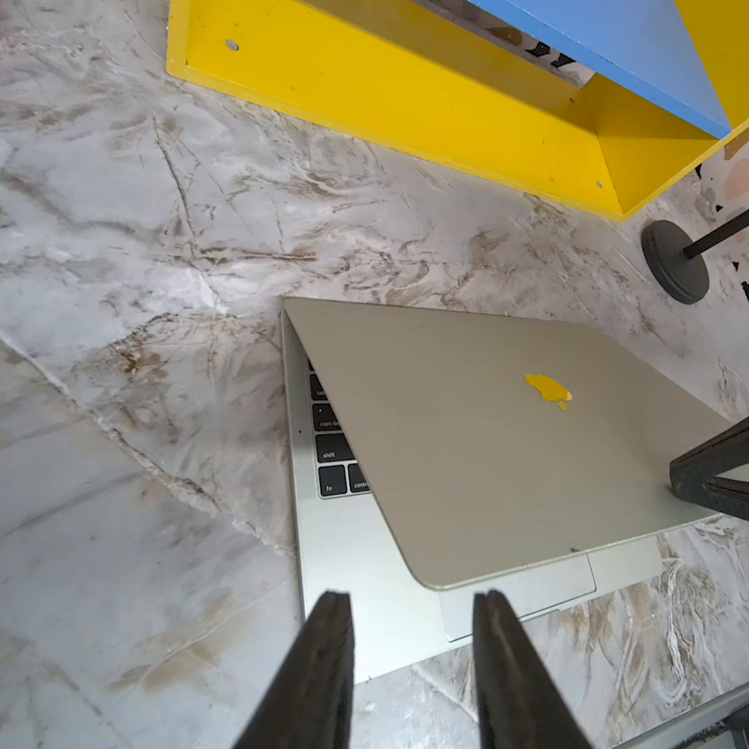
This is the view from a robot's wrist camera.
how far in front of the tool tip is the laptop, along the approach
Use centimetres. Reply in plain English.
Answer:
11.4 cm forward.
Does the laptop lie on the left-hand or right-hand side of the gripper? Reply in plain English.
Answer:
That's right.
Along the approach direction, how far is the trackpad past the fingertips (centimetres)? Reply in plain English.
Answer:
Approx. 16.2 cm.
In this wrist-cam shot, is the trackpad right of the fingers? Reply YES or NO.
Answer:
YES
